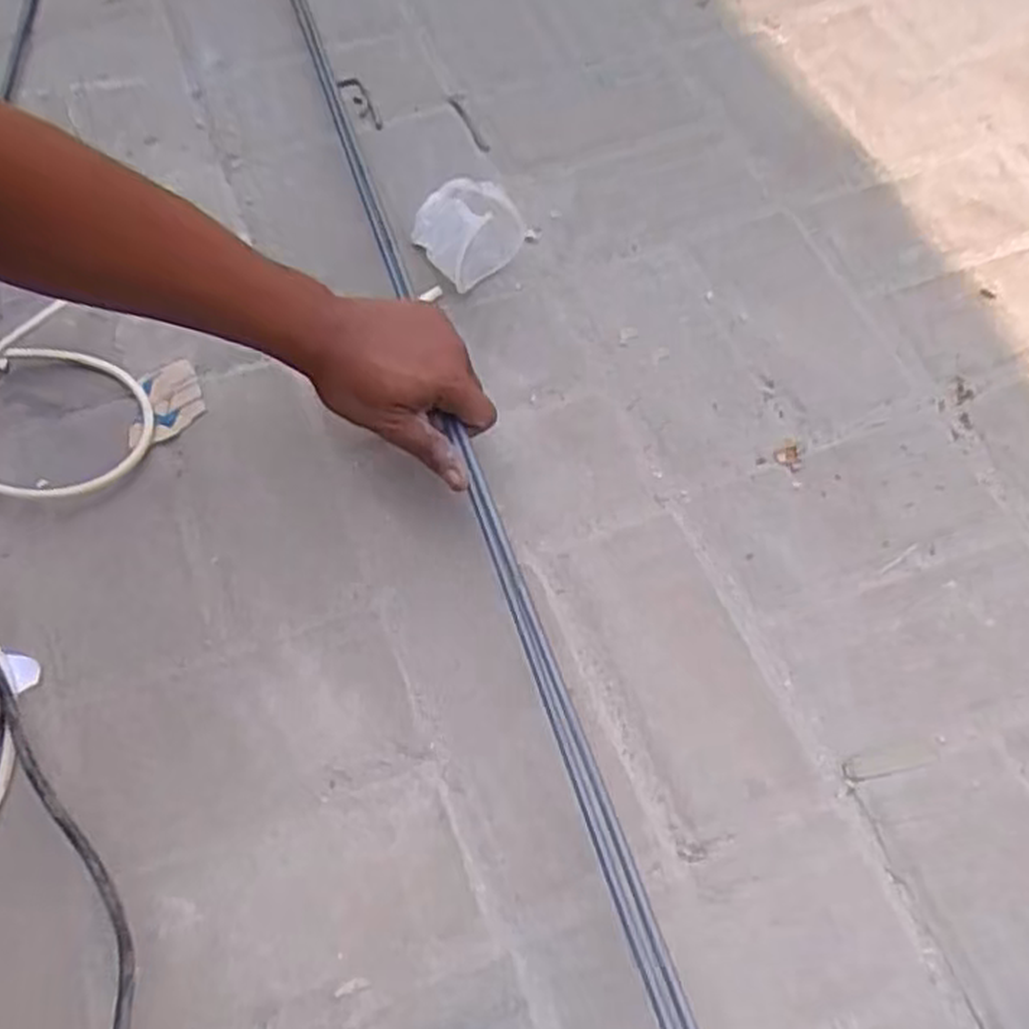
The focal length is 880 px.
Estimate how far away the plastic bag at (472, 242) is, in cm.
70.4
